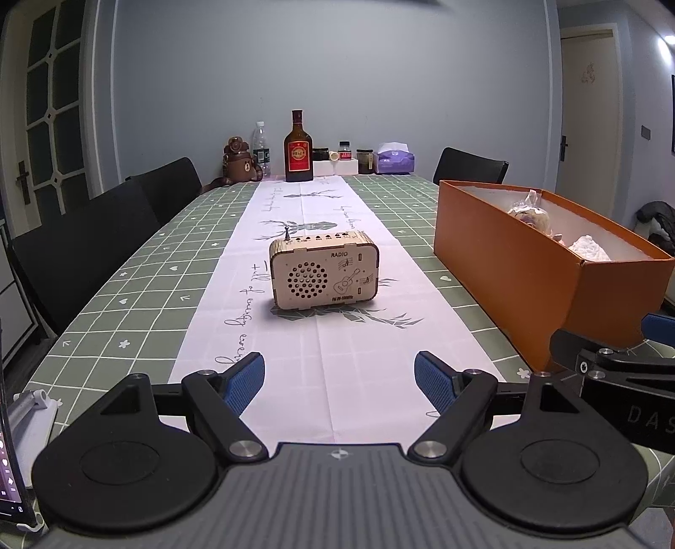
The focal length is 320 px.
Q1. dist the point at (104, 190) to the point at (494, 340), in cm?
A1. Straight line: 151.2 cm.

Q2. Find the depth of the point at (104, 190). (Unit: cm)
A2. That's 107.8 cm.

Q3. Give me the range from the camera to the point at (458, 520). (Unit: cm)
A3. Its depth is about 3.9 cm.

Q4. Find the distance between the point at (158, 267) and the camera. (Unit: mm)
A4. The depth is 453 mm.

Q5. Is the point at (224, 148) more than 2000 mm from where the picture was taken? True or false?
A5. False.

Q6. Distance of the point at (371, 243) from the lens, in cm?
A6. I'd estimate 32.8 cm.

